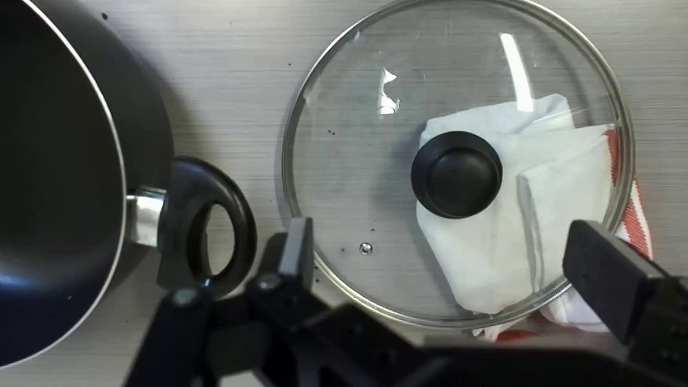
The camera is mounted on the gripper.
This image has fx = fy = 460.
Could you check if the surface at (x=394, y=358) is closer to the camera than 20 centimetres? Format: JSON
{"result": true}
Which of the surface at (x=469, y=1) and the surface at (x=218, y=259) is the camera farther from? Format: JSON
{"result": "surface at (x=218, y=259)"}
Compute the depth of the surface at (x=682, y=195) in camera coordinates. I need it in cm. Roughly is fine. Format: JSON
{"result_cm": 36}
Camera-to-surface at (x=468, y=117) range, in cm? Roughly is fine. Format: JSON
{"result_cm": 34}
